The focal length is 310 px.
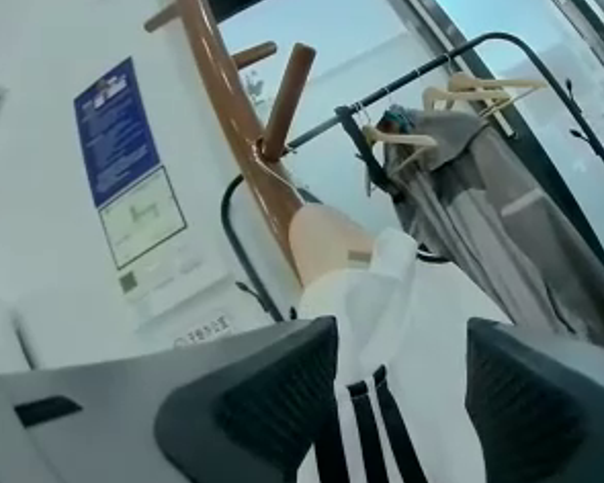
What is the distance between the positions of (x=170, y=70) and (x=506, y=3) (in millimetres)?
1446

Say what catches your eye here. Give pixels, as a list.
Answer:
- striped cloth [375,453]

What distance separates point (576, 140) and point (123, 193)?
5.613ft

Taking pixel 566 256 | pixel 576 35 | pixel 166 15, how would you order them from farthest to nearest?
pixel 576 35, pixel 566 256, pixel 166 15

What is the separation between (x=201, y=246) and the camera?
36.60 inches

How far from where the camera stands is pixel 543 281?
1.894 ft

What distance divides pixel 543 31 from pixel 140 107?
168.0 centimetres

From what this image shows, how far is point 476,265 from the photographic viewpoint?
2.356 feet

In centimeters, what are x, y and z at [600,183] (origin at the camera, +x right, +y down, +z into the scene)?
(122.3, -17.7, 88.6)

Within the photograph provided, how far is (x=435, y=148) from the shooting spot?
630mm

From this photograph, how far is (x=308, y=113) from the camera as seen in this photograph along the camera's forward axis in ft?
3.89

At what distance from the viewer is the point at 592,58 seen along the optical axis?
823 millimetres

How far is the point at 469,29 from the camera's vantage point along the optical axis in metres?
0.97

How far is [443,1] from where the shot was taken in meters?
0.99

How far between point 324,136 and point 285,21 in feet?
2.04

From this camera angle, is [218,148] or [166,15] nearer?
[166,15]

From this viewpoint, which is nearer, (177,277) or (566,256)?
(566,256)

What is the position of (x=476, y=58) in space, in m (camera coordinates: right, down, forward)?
(0.659, -0.712, 0.936)
